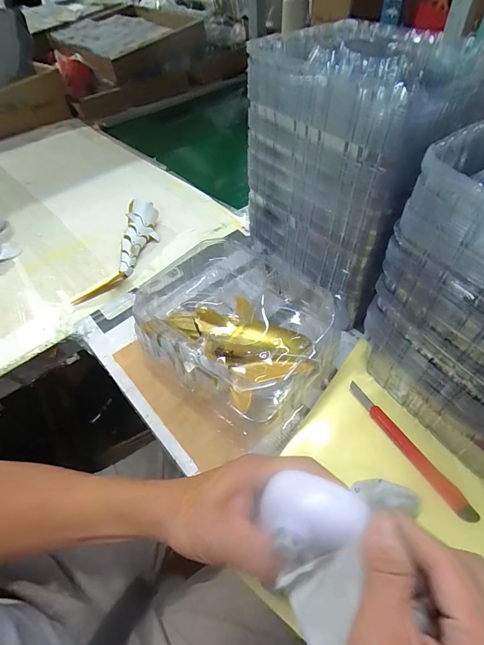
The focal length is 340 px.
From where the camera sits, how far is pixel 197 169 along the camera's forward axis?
1238 mm

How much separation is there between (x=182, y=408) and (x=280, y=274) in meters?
0.22

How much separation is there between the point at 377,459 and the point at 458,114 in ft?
1.02

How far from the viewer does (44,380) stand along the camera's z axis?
101.3 centimetres

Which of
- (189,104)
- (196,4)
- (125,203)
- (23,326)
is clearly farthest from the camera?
(196,4)

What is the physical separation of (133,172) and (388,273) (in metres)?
0.63

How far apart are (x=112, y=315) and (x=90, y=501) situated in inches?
10.20

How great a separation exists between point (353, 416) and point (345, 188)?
0.762 ft

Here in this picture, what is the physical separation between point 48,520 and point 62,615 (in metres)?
0.18

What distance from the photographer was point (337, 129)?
0.29 meters

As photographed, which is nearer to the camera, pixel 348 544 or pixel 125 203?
pixel 348 544

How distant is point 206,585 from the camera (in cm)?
45.7

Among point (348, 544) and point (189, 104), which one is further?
point (189, 104)

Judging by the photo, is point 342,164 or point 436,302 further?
point 342,164

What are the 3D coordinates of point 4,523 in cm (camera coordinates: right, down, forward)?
(-19.8, 16.7, 28.3)

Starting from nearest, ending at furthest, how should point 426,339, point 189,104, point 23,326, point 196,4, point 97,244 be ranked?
point 426,339
point 23,326
point 97,244
point 189,104
point 196,4

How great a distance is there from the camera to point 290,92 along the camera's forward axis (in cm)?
31.9

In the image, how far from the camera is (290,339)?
0.37 m

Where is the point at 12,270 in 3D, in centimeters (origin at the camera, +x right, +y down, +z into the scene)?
(-38.2, -8.7, 56.6)

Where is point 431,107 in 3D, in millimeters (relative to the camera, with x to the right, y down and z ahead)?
(145, -164, 260)

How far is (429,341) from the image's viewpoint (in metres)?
0.29

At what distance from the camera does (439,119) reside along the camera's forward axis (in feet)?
0.86

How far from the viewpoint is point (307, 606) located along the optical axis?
206 mm
